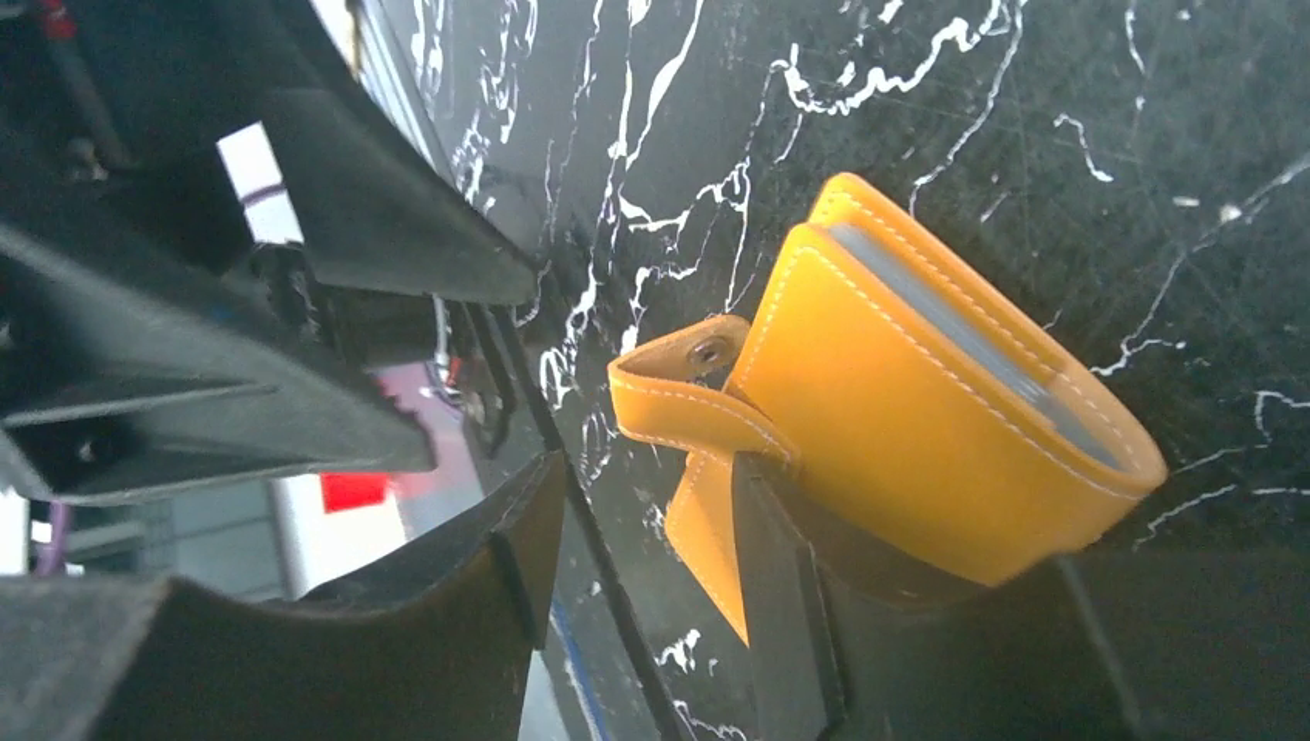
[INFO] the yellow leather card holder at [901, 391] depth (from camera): 11.7cm
